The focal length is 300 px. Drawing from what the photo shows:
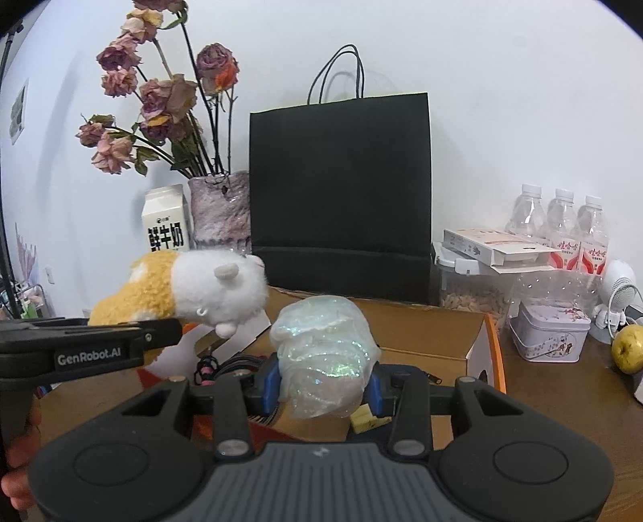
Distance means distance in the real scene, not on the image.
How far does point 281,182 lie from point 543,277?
40.1cm

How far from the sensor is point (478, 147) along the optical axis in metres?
0.367

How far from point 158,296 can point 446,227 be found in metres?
0.406

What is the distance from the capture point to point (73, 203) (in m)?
0.740

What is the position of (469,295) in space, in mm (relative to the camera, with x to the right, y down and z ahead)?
(188, 8, 351)

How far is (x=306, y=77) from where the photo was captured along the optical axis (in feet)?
1.333

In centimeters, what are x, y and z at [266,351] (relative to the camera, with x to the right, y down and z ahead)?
(-7.5, 8.2, 38.6)

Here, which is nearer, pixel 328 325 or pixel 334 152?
pixel 328 325

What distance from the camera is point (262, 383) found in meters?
0.099

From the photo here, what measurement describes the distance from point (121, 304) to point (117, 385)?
230mm

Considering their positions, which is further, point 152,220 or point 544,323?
point 152,220

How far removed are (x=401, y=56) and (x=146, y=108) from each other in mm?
380

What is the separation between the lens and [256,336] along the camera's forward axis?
416mm

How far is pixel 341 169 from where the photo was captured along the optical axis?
34.5 cm

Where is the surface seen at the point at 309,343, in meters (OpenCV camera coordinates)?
(-0.006, 0.023, 0.122)

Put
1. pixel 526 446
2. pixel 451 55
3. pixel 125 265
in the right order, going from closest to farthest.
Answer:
pixel 526 446
pixel 451 55
pixel 125 265

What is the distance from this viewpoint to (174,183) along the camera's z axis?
1.863 feet

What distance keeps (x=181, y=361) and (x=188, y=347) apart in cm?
1.9

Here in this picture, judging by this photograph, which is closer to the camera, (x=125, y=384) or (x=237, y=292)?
(x=237, y=292)

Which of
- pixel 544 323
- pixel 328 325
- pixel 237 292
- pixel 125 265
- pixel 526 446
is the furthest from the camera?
pixel 125 265

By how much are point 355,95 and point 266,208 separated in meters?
0.232

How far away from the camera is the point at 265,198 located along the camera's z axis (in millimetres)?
394

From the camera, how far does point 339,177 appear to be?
1.149 feet
